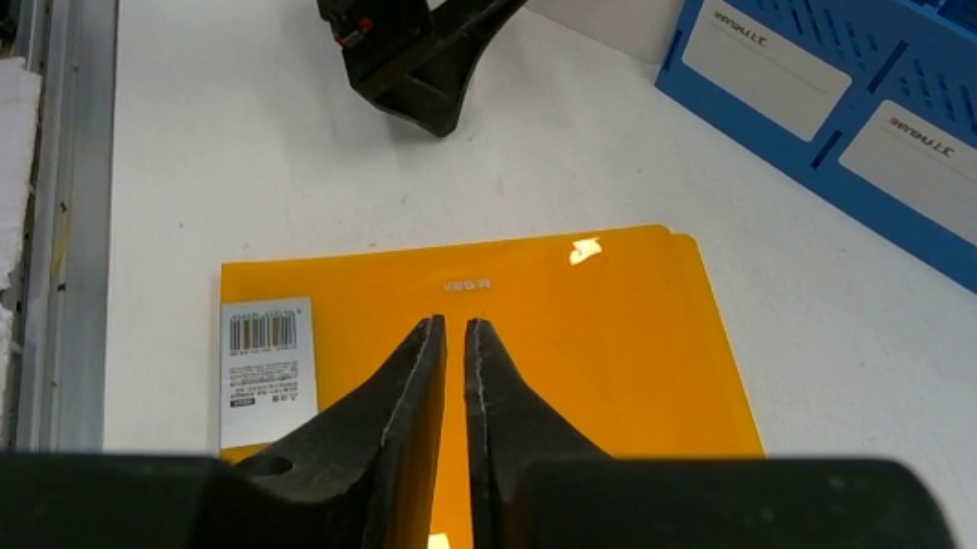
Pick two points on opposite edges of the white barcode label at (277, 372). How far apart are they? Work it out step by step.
Real span: about 4.2 cm
Edges: (222, 376), (314, 370)
Span in the image = sqrt((314 - 222)^2 + (376 - 370)^2) = 92 px
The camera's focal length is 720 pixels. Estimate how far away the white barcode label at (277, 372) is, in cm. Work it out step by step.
Depth = focal length * real span / span in the image = 720 * 4.2 / 92 = 32.9 cm
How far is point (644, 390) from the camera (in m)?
0.347
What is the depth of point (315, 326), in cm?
35.1
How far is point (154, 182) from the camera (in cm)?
39.4
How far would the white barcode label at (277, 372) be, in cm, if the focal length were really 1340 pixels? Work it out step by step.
Depth = focal length * real span / span in the image = 1340 * 4.2 / 92 = 61.2 cm
